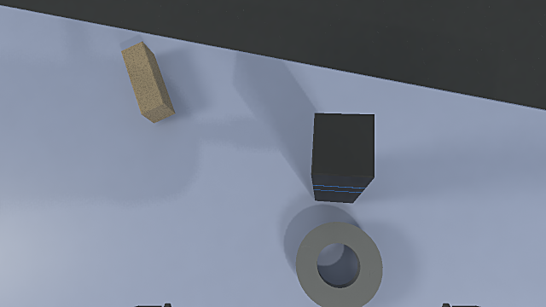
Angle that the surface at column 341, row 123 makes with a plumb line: 90°
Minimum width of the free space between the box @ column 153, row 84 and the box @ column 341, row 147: 14.5 centimetres
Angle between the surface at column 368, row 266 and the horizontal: 0°
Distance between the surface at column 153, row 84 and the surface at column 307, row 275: 21.4 centimetres
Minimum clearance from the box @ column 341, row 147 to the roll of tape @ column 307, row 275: 1.7 centimetres
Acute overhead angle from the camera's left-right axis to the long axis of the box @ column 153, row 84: 67°
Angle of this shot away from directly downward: 17°
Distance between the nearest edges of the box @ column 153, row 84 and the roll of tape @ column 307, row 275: 17.0 centimetres
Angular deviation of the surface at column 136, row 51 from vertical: 90°
